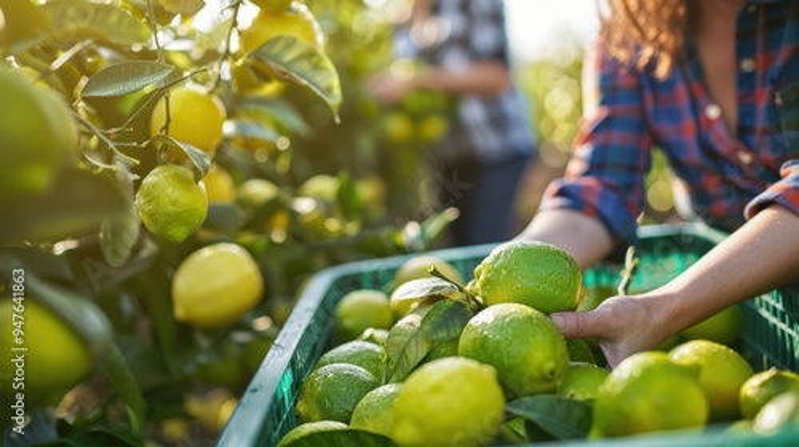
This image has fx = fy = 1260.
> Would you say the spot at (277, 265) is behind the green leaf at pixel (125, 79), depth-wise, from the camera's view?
yes
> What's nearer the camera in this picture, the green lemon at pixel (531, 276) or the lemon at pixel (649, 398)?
the lemon
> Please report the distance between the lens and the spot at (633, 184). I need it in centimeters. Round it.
145 centimeters
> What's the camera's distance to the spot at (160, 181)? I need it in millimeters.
1040 millimeters
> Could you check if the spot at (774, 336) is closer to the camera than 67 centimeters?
no
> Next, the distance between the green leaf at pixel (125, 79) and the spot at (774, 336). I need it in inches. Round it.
26 inches
